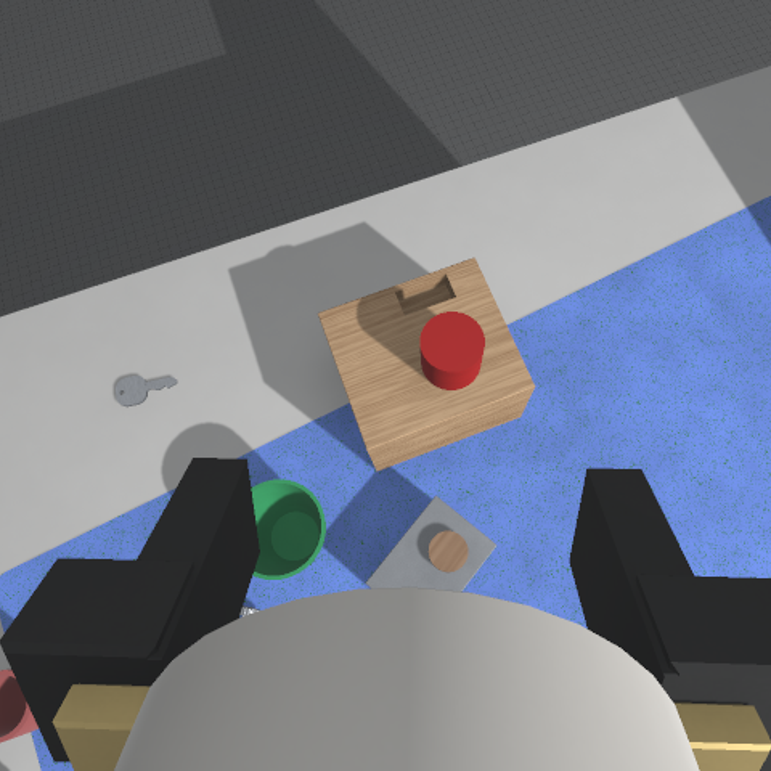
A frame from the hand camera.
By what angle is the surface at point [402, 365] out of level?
0°
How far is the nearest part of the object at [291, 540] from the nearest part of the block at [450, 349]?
4 cm
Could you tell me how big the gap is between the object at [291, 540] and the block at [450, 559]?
4 cm
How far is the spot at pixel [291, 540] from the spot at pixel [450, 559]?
12 cm
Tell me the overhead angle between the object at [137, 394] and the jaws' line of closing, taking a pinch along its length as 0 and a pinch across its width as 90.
14°
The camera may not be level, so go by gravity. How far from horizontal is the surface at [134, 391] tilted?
0°
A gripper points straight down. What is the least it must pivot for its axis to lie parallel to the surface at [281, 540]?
89°
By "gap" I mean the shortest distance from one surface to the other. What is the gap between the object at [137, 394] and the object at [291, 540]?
13 cm
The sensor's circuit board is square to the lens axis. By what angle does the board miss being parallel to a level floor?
19°
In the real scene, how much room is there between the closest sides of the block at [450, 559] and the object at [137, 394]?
22 cm
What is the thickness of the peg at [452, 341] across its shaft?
4 cm
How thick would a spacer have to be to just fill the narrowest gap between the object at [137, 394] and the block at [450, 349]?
13 cm
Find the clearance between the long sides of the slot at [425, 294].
2 cm
